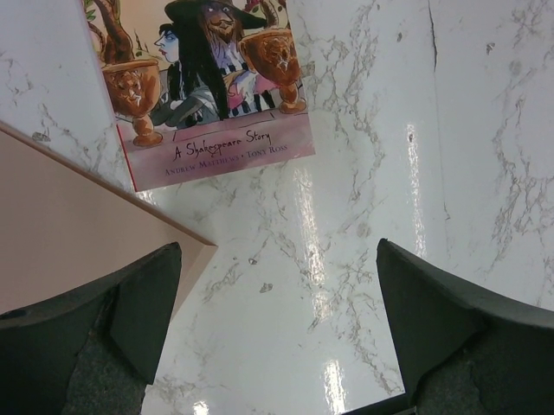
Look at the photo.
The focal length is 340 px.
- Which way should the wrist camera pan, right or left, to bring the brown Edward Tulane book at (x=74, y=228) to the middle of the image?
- left
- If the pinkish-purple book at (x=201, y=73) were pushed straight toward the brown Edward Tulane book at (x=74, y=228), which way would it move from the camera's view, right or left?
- left
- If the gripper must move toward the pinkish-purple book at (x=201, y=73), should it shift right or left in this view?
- left
